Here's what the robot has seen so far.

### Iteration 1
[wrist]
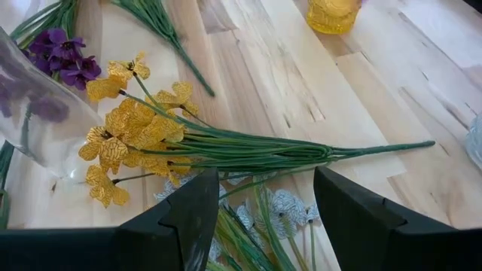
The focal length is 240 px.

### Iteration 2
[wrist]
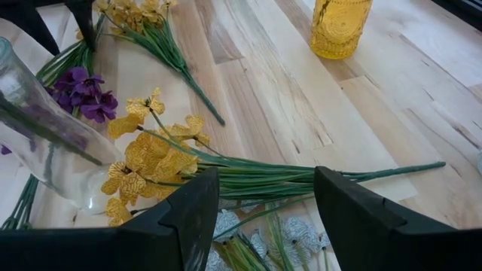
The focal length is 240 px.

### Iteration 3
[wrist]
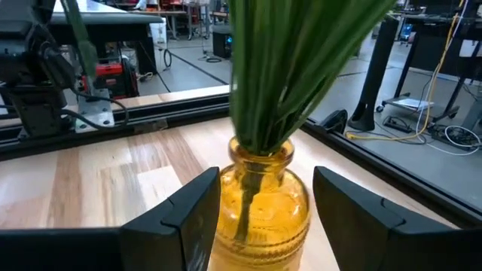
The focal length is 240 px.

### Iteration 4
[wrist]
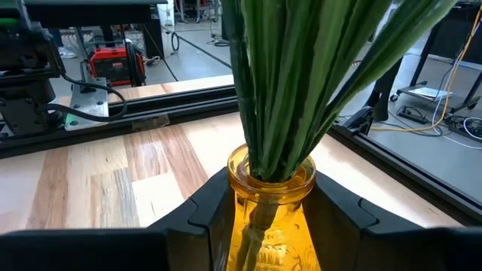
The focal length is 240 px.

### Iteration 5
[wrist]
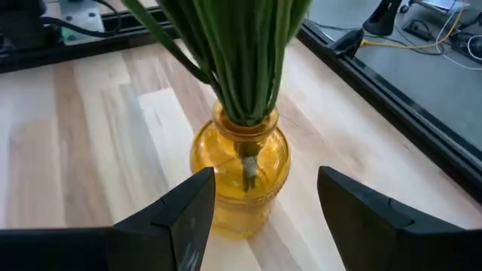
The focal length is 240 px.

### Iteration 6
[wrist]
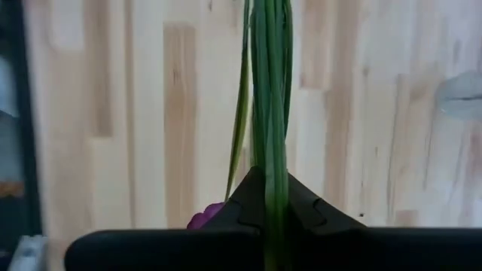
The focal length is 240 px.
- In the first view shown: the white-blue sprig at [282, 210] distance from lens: 7.5 inches
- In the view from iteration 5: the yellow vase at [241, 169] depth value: 5.5 inches
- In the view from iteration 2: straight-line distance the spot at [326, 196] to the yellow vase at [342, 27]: 10.6 inches
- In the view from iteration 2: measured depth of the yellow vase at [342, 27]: 11.6 inches
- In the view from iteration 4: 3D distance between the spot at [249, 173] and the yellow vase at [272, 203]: 0.5 inches
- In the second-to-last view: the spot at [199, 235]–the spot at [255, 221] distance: 4.5 inches
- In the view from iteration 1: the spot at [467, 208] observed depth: 7.7 inches
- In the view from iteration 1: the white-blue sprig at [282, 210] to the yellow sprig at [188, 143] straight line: 3.5 inches
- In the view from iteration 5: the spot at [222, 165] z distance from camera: 5.7 inches
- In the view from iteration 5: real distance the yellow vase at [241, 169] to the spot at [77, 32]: 13.0 inches
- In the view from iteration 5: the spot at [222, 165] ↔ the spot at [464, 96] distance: 92.7 inches
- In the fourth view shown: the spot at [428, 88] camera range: 105.6 inches
